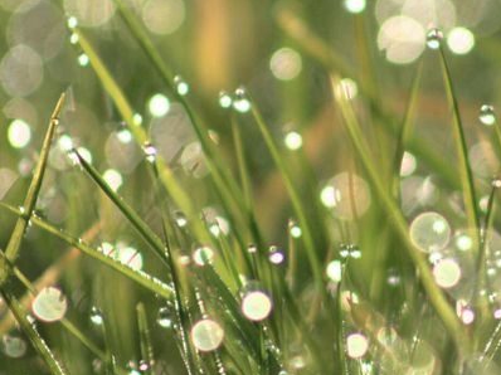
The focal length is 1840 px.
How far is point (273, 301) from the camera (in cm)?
20.2
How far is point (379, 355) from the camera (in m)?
0.20
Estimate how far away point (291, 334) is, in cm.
20.5
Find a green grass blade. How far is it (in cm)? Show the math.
Pixel: (402, 228)
Edge pixels: (336, 79), (465, 351)
Size in pixels = √((465 - 336)² + (351 - 79)²) = 301 px
Real size ≈ 3.3 cm
Depth = focal length × real size / size in pixels = 1840 × 3.3 / 301 = 20.2 cm
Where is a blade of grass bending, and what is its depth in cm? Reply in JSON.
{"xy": [164, 73], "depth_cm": 22.4}
